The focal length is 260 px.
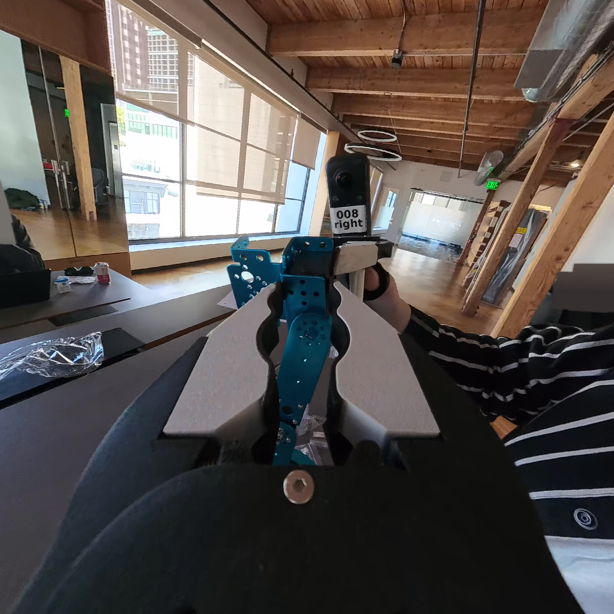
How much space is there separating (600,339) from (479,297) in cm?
479.5

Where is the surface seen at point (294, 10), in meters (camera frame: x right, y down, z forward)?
(-0.161, -3.793, 3.290)

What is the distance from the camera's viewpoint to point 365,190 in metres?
0.269

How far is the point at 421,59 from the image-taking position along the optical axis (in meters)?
3.741

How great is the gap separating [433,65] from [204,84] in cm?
333.9

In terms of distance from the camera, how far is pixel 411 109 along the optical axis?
15.960 ft

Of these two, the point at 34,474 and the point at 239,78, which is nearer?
the point at 34,474

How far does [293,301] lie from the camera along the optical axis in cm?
14.7

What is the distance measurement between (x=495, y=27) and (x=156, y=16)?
137.64 inches

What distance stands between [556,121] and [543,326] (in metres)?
4.897

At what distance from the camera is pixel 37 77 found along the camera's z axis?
1875mm

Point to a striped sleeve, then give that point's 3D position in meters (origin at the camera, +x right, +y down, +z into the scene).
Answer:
(498, 358), at (0.282, 0.077, 0.380)

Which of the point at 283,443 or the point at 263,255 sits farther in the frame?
the point at 283,443

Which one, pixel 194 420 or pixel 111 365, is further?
pixel 111 365

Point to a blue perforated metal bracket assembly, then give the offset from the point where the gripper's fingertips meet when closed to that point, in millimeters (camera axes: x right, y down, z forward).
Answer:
(304, 294), offset (-1, 7, -8)

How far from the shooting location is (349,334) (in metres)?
0.094

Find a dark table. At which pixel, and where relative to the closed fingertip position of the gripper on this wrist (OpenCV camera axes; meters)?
[66, 432], offset (-0.325, 0.184, 0.196)

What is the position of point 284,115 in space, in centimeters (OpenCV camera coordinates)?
(-43.1, -364.9, 491.9)

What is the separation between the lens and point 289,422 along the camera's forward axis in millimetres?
177

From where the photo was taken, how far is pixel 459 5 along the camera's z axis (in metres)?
2.690
